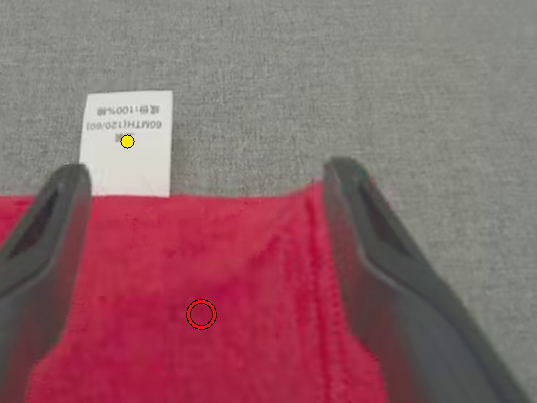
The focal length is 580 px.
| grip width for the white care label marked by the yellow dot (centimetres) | 2.5 |
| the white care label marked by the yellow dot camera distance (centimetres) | 16.0 |
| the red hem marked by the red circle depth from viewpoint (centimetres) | 14.0 |
